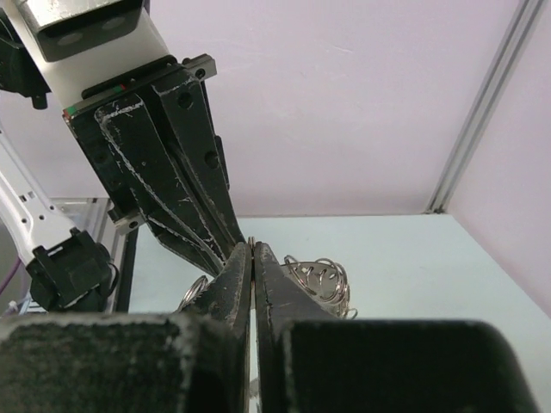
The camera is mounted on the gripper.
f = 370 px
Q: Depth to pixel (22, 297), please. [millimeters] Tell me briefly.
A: I'd estimate 535 millimetres.
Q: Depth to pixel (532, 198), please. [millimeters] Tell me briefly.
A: I'd estimate 698 millimetres.
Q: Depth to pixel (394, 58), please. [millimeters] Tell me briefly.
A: I'd estimate 714 millimetres.
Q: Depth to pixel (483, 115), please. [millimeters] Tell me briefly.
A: I'd estimate 796 millimetres.
